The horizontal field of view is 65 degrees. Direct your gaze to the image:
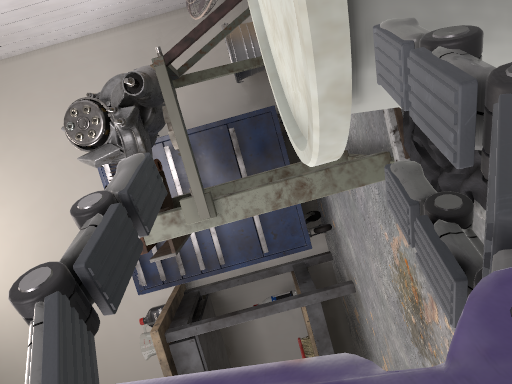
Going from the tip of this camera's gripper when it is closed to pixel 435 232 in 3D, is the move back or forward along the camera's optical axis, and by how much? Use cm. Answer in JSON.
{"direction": "back", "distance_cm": 2.4}

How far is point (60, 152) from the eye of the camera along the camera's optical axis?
88.85 inches

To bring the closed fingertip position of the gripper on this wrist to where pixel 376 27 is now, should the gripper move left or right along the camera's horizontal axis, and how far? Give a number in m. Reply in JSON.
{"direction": "right", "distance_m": 0.036}

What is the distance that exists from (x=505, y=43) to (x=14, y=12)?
2025 millimetres

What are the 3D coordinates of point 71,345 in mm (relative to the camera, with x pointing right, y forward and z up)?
(-40, 88, -34)

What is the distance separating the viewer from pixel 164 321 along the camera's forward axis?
1812mm

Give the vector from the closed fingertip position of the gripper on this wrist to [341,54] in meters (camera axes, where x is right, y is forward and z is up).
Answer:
(0.039, 0.054, 0.060)

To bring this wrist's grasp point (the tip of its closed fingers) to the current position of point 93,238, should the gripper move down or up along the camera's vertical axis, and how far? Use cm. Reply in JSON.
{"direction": "down", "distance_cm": 2.2}

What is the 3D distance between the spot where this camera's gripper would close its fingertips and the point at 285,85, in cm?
27.2

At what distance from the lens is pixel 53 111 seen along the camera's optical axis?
2231mm

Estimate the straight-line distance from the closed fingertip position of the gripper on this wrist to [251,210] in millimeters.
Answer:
628

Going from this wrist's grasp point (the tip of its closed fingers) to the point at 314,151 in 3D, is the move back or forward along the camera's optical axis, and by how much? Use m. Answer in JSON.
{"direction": "forward", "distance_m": 0.120}

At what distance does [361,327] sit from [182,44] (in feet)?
5.26

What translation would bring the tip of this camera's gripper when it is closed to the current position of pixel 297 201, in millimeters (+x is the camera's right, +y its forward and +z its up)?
(76, 625, -27)

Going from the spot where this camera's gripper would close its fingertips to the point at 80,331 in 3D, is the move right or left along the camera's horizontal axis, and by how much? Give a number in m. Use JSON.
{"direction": "left", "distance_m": 0.048}

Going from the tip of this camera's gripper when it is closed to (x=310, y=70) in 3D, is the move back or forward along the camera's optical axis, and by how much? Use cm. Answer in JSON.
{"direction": "forward", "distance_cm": 5.9}

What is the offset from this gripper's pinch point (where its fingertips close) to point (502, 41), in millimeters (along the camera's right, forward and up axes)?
(129, 69, 72)

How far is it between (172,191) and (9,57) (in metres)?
1.27

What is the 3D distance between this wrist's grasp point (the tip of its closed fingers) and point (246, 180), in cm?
96.1

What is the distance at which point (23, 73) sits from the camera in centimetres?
220.6
